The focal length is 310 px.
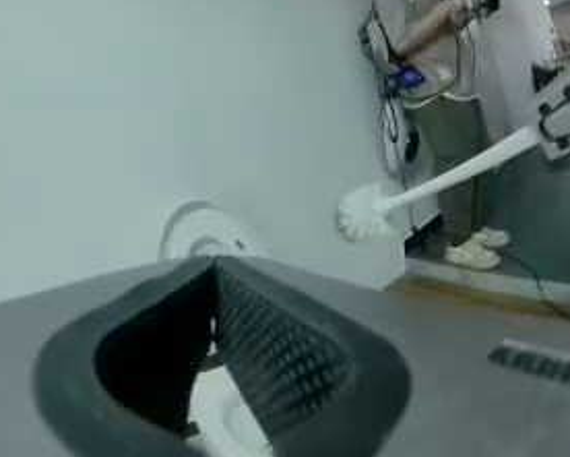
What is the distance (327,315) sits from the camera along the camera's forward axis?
8.8cm

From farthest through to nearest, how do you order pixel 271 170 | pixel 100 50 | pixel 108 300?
pixel 271 170
pixel 100 50
pixel 108 300

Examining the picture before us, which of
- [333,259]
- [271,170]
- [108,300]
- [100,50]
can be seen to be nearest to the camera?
[108,300]

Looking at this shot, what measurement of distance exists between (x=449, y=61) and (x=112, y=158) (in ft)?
5.20

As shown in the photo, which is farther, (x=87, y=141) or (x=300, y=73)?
(x=300, y=73)

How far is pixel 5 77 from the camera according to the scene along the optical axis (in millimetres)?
665

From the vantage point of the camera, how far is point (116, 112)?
0.89m

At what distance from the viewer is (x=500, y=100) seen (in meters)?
2.39

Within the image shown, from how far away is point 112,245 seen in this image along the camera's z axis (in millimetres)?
994

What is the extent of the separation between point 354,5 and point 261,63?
0.74 meters

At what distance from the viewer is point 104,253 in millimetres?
985

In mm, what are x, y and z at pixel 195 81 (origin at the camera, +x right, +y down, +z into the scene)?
(-321, -526, 1018)

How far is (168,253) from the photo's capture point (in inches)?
39.57

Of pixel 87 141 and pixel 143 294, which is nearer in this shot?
pixel 143 294

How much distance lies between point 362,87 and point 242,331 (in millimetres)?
1589

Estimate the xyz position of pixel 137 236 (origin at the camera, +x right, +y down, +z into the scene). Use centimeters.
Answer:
(-49.9, 5.2, 103.2)

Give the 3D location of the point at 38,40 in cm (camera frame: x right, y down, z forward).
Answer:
(-81.2, -56.7, 68.5)

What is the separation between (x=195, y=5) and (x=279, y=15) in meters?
0.40

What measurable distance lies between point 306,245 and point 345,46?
38.13 inches

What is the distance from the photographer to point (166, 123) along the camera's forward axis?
0.99 metres

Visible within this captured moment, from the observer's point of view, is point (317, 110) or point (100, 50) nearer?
point (100, 50)

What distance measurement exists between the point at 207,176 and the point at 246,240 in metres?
0.27

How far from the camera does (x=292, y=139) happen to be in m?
1.29
